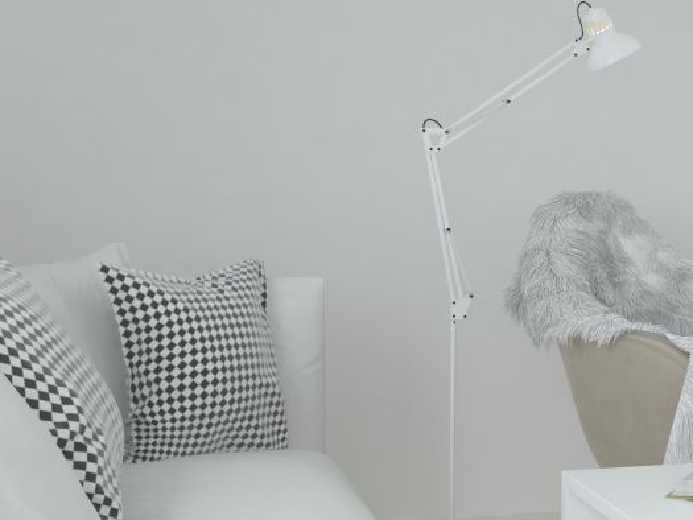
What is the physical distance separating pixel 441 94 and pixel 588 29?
32.3 inches

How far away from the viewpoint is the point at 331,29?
10.8 ft

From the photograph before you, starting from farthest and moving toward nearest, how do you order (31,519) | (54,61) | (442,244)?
(54,61) → (442,244) → (31,519)

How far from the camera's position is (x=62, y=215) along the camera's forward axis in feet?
10.5

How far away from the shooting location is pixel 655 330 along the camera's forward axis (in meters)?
2.34

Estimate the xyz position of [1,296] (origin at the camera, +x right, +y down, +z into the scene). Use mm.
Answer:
(-495, 52, 1739)

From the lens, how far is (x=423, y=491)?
341 cm

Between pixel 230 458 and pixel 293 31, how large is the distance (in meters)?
1.43

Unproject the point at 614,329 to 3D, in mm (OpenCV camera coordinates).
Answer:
(548, 142, 2361)

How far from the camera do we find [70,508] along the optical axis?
1.34m

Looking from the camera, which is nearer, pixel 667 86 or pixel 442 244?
pixel 442 244

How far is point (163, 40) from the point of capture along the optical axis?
3205 mm

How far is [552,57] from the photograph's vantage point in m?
2.53

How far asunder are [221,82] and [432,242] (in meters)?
0.74

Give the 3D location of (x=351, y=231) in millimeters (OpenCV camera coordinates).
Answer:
(16, -81, 3323)

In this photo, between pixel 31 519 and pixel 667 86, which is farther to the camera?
pixel 667 86

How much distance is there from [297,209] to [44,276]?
43.5 inches

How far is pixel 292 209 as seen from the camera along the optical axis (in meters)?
3.29

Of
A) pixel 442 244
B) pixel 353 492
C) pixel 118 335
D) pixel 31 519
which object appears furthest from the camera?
pixel 442 244

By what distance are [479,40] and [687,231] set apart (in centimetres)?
86

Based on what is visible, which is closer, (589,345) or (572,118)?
(589,345)

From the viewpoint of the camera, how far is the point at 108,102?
10.5ft

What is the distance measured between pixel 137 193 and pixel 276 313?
813 mm
